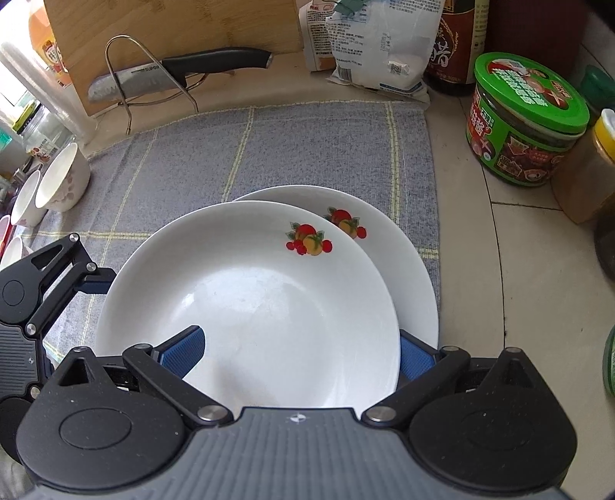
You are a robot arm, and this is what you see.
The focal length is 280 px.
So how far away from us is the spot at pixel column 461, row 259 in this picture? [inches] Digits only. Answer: 7.1
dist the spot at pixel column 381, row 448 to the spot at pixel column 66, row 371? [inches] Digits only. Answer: 3.5
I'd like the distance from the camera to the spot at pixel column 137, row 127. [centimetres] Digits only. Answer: 34.4
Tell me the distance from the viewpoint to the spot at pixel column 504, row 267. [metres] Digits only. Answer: 0.168
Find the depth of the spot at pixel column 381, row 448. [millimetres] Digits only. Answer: 46
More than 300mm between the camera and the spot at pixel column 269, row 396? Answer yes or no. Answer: No
